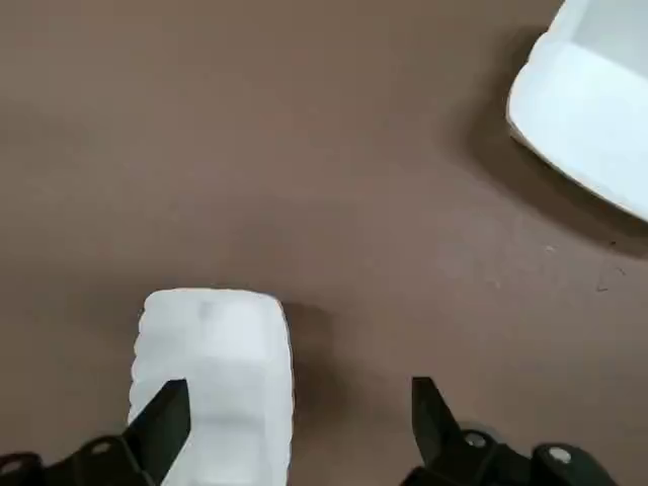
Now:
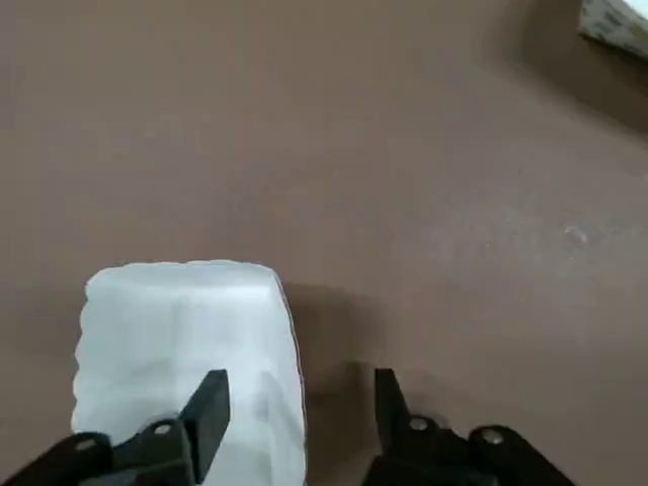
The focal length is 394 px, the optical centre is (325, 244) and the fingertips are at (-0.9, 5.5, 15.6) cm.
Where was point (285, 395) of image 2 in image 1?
[280, 386]
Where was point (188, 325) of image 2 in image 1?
[217, 331]
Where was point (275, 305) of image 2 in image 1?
[279, 321]
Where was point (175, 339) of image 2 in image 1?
[208, 339]
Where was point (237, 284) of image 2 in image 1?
[253, 306]
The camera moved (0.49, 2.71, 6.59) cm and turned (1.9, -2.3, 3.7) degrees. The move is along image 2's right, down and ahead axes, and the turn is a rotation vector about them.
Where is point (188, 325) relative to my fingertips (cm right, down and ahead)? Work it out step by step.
Match in image 1: (217, 331)
Lens distortion: small
With the camera's turn undone = (217, 331) rotated by (-1.9, 2.3, -3.7) degrees = (239, 350)
Shift in x = 239 - 188 = 51 px
Pixels from centre = 239 - 325 = -86 px
Depth = (focal length × move right - pixels from centre × move ahead) / shift = (394 × 0.49 - (-86) × 6.59) / 51 = (193.06 - (-566.74)) / 51 = 759.8 / 51 = 14.9 cm
Right of the camera = (x - centre x) × depth / focal length = (188 - 325) × 14.9 / 394 = -5.2 cm
Down from the camera = (y - centre y) × depth / focal length = (325 - 244) × 14.9 / 394 = 3.1 cm
Offset = (right, down, depth) - fingertips = (-5.2, 3.1, 14.9) - (-0.9, 5.5, 15.6) = (-4.3, -2.4, -0.7) cm
Is that point where the fingertips would close? no
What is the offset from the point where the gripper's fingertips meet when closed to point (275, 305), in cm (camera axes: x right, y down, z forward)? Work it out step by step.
Match in image 1: (279, 321)
Lens distortion: small
With the camera's turn undone = (279, 321) rotated by (-1.9, 2.3, -3.7) degrees = (300, 337)
Shift in y = 337 - 305 = 32 px
Pixels from centre = 337 - 244 = 93 px
Depth = (focal length × move down - pixels from centre × move ahead) / shift = (394 × 2.71 - 93 × 6.59) / 32 = (1067.74 - 612.87) / 32 = 454.87 / 32 = 14.2 cm
Right of the camera = (x - centre x) × depth / focal length = (275 - 325) × 14.2 / 394 = -1.8 cm
Down from the camera = (y - centre y) × depth / focal length = (305 - 244) × 14.2 / 394 = 2.2 cm
Offset = (right, down, depth) - fingertips = (-1.8, 2.2, 14.2) - (-0.9, 5.5, 15.6) = (-0.9, -3.3, -1.4) cm
Is that point where the fingertips would close? no
